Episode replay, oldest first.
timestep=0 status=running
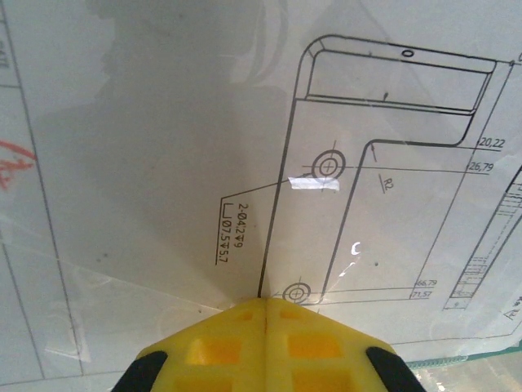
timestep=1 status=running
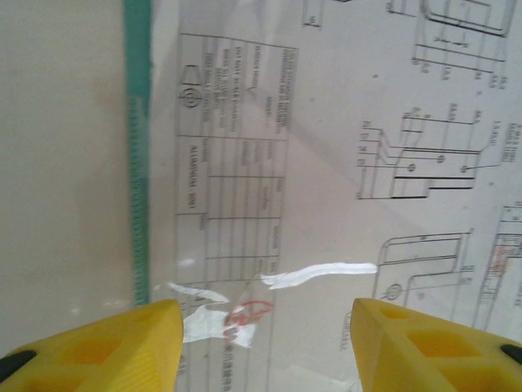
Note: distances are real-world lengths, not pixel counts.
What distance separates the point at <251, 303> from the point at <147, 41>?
10.1 centimetres

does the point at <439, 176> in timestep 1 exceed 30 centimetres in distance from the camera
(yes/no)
no

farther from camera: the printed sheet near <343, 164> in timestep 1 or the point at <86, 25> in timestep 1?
The printed sheet near <343, 164> in timestep 1 lies farther out.

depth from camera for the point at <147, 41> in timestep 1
Somewhere near 9.6 centimetres.

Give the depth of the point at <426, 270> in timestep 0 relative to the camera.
The depth is 8.4 centimetres.

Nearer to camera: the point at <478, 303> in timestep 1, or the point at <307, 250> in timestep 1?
It looks like the point at <307, 250> in timestep 1 is nearer.

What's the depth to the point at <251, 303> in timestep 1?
The depth is 12.9 centimetres.

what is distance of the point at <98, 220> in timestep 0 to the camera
5.5 centimetres from the camera.

